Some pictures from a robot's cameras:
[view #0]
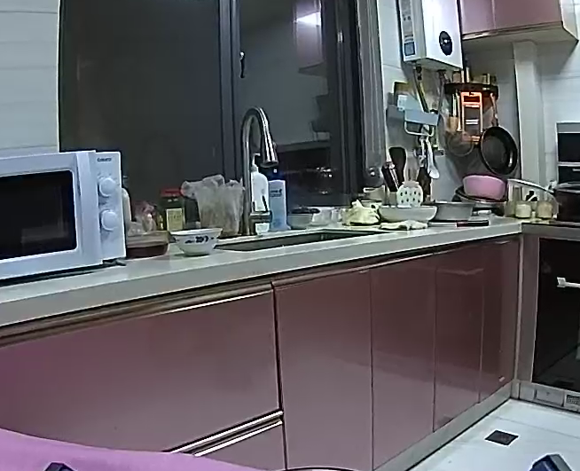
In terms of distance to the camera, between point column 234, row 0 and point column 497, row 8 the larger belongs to point column 497, row 8.
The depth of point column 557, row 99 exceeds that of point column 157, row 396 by 1.4 m.
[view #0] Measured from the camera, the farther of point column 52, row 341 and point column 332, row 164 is point column 332, row 164.
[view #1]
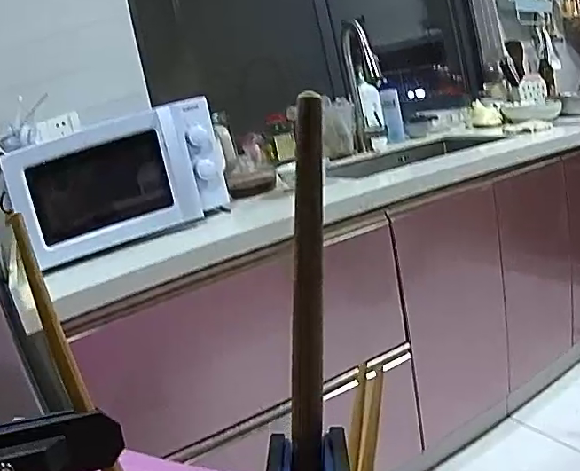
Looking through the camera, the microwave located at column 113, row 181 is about 1.0 m away.
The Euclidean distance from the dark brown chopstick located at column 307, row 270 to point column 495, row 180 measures 1.3 m.
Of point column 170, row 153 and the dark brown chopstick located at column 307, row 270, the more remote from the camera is point column 170, row 153.
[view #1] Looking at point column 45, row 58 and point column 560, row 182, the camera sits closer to point column 45, row 58.
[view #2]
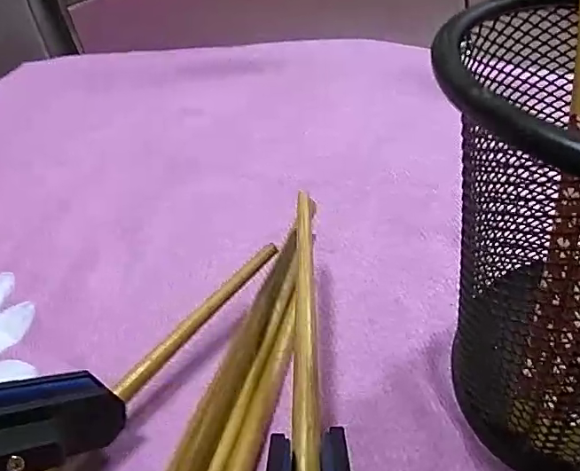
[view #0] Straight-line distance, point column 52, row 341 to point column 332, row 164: 1.7 m.
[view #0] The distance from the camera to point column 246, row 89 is 2.0 m.
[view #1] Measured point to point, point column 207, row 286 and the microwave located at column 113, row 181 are 0.3 m apart.
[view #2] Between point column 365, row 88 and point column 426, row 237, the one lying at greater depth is point column 365, row 88.
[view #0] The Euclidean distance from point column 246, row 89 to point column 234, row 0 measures 0.3 m.
